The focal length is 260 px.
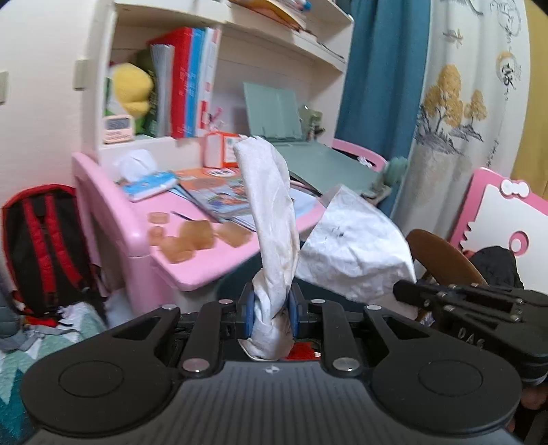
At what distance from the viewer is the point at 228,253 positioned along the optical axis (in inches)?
13.83

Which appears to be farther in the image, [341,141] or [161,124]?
[341,141]

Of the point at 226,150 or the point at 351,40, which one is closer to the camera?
the point at 226,150

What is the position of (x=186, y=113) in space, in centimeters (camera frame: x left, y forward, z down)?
(20.3, 55.0, -27.3)

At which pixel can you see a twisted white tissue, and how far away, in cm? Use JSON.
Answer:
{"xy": [274, 218], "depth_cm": 12.2}

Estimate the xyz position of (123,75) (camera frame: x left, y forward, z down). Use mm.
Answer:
(336, 435, -344)

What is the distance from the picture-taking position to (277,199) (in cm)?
12.4

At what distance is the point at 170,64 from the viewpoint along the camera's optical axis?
472 millimetres

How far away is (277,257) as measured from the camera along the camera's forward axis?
0.396 feet

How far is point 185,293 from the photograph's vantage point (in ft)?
0.989

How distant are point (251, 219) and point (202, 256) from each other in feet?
0.414

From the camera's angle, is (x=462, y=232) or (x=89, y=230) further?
(x=462, y=232)

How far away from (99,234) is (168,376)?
2.476 ft

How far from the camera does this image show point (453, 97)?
78.1 cm

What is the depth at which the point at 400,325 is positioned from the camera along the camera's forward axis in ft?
0.251

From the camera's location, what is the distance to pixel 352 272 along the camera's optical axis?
7.82 inches

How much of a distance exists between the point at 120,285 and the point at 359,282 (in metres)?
0.858

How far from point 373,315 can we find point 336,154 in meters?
0.984
